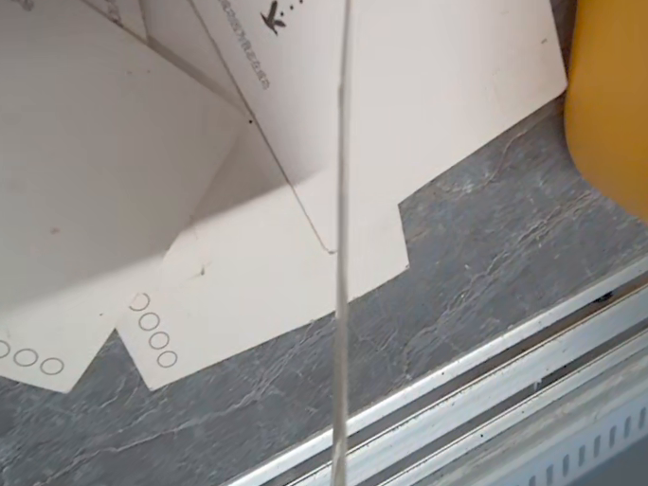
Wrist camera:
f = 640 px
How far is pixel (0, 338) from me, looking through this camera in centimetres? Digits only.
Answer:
18.1
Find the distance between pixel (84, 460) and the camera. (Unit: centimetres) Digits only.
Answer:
21.1
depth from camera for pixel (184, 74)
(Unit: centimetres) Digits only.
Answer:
17.1
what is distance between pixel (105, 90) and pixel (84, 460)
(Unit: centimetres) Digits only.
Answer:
11.7
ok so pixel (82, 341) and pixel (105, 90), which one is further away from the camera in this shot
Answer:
pixel (82, 341)
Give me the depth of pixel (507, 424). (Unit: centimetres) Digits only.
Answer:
30.2
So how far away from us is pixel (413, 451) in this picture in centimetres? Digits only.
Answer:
28.1
